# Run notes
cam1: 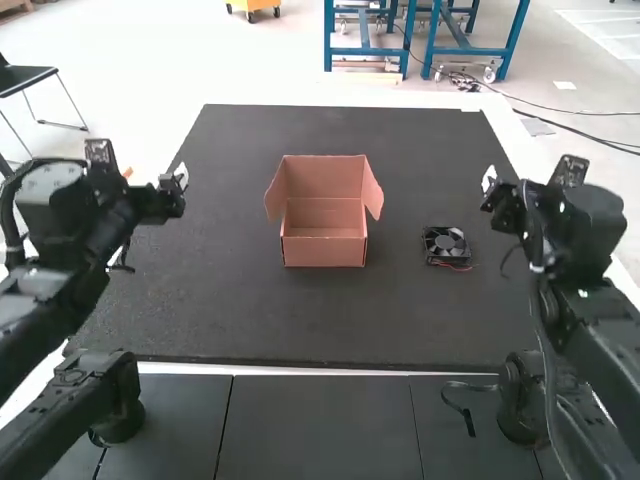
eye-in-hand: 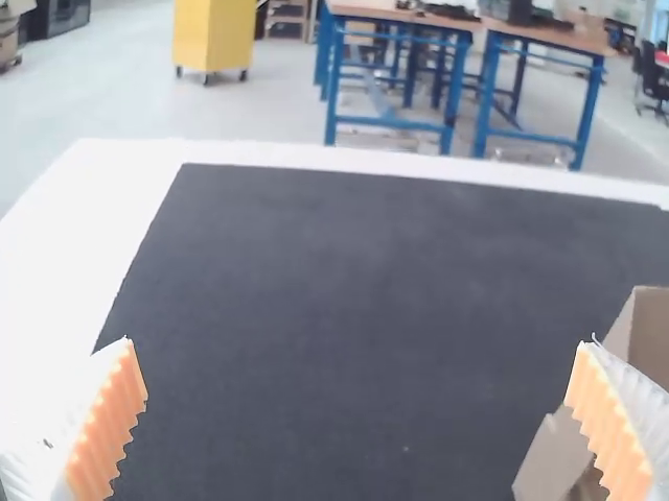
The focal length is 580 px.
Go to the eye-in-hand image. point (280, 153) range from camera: 1.01 metres
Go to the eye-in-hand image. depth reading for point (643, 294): 0.29 metres
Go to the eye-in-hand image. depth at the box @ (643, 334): 0.32 metres
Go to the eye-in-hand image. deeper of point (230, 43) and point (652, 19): Point (652, 19)
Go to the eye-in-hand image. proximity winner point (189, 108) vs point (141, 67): Point (189, 108)
